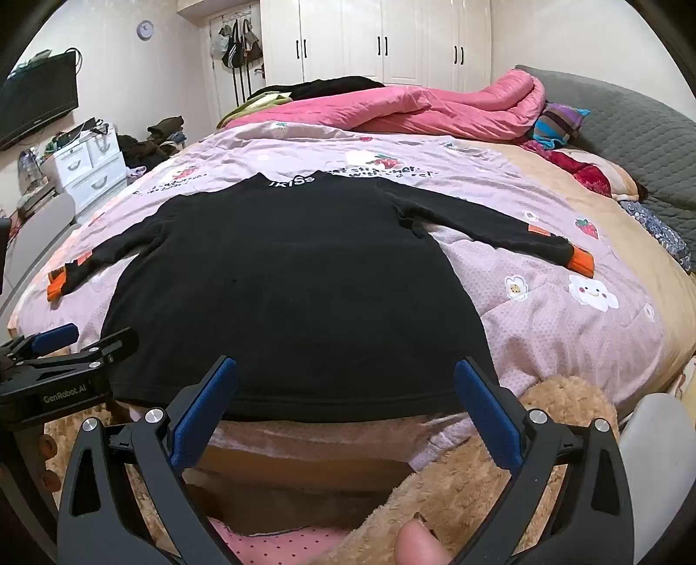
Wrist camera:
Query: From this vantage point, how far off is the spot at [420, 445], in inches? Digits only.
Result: 7.7
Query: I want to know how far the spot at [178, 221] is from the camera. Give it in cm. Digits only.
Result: 37.9
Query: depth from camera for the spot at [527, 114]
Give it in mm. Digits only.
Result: 952
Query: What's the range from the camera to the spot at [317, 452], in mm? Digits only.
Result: 200
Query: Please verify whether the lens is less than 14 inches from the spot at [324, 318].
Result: yep
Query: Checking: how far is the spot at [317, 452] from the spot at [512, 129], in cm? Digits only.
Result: 147.4
